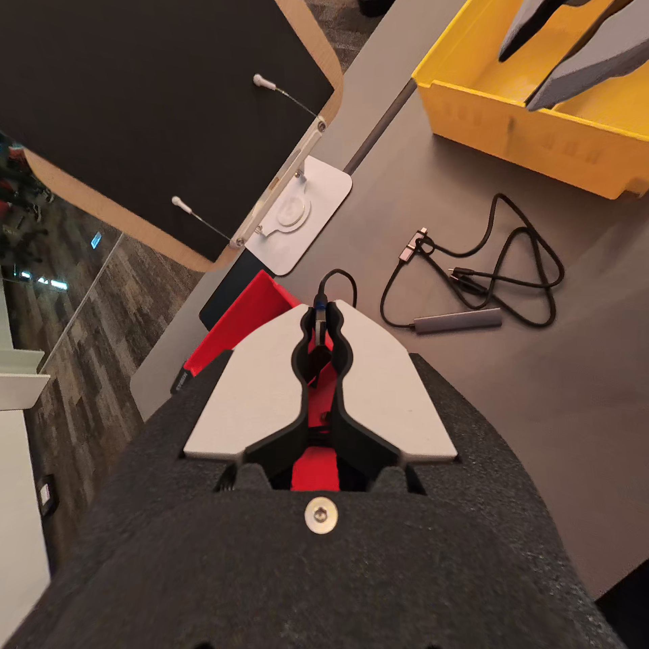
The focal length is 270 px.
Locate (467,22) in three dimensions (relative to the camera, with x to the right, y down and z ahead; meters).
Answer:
(0.188, -0.395, 0.356)

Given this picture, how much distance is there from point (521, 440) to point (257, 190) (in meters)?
0.459

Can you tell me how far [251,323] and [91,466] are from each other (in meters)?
2.395

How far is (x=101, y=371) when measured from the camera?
215.0 centimetres

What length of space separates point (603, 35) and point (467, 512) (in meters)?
0.242

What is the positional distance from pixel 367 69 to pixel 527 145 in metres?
0.380

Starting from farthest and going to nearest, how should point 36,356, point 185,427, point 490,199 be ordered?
point 36,356 > point 490,199 > point 185,427

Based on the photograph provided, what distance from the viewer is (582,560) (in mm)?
274

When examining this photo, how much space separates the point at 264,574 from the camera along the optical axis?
0.139 ft

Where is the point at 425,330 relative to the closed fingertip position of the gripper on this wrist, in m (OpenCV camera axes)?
(0.142, 0.017, 0.236)

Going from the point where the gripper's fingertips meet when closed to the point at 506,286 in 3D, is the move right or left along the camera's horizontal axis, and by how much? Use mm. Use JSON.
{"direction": "right", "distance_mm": 237}

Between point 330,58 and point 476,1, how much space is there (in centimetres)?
19.9

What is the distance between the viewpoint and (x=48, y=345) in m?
2.718

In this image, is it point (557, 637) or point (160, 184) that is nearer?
point (557, 637)

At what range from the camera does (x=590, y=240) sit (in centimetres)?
32.2

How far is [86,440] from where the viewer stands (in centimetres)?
206.2

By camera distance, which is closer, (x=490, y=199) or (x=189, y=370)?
(x=490, y=199)

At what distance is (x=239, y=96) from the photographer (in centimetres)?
32.4

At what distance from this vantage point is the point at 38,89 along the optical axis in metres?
0.264

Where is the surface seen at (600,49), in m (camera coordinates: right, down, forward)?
(0.148, -0.147, 0.146)

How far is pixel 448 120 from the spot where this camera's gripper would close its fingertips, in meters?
0.413

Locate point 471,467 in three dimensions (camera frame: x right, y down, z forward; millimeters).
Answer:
(33, 32, 61)

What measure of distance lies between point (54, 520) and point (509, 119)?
330.8 centimetres

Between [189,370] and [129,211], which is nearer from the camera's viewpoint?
[129,211]

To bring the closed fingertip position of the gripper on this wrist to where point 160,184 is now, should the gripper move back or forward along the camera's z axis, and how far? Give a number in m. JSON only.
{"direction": "forward", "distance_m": 0.190}

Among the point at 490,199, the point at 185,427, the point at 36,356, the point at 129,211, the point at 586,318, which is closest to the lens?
the point at 185,427

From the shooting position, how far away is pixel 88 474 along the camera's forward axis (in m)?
1.963
